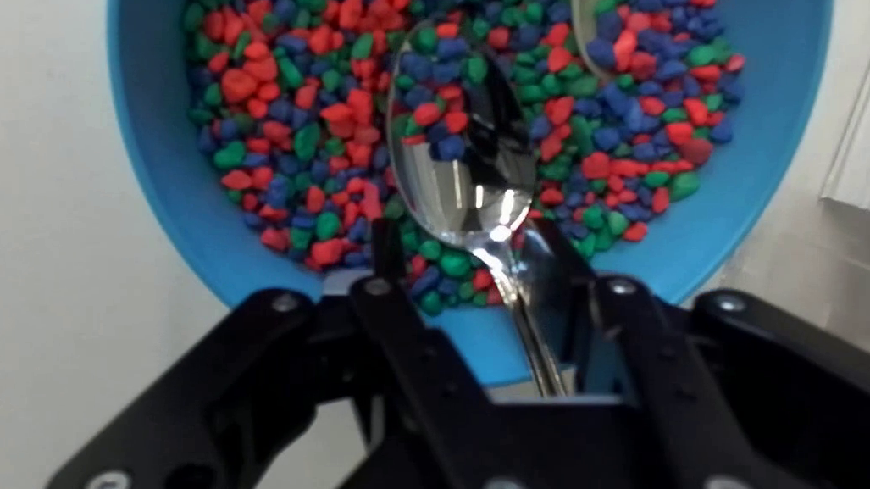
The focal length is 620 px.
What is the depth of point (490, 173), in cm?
17.8
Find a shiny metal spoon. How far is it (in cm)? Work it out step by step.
Position in the image: (466, 195)
Edges: (421, 226), (532, 198)
Size in the image = sqrt((532 - 421)^2 + (226 - 198)^2) = 114 px
Physical size ≈ 3.4 cm
Distance from the camera = focal length * physical size / size in the image = 620 * 3.4 / 114 = 18.5 cm
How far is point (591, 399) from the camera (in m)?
0.099
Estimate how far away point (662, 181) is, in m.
0.178
